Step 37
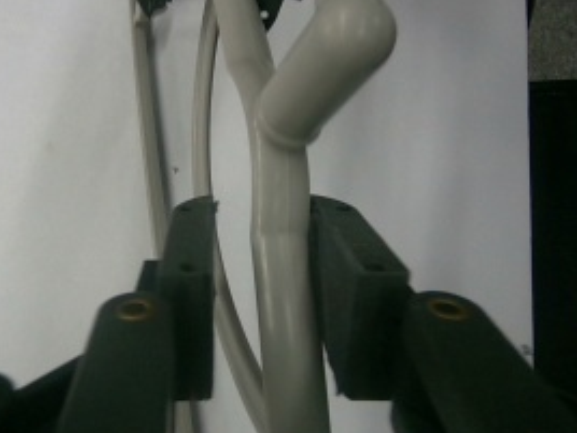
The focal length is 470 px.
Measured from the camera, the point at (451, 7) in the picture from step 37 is 7.8 inches away.
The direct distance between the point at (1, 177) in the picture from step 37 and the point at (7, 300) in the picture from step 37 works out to 2.2 inches.
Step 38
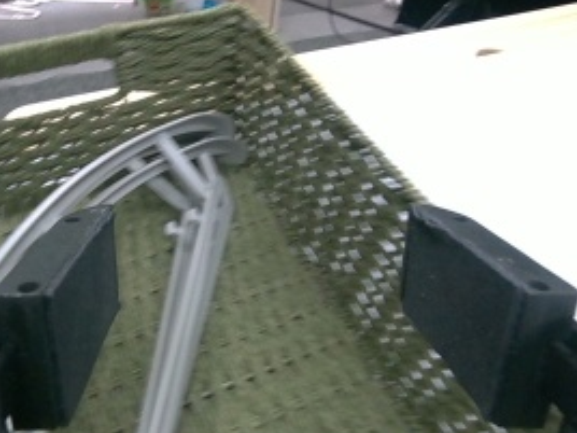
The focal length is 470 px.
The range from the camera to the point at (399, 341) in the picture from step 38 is 9.6 inches.
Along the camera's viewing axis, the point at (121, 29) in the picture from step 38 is 10.6 inches out.
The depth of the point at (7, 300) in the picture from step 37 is 6.7 inches.
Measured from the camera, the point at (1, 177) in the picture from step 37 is 7.4 inches away.
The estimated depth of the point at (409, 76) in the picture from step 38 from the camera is 19.5 inches.
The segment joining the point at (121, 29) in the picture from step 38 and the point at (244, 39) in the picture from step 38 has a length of 3.2 inches.
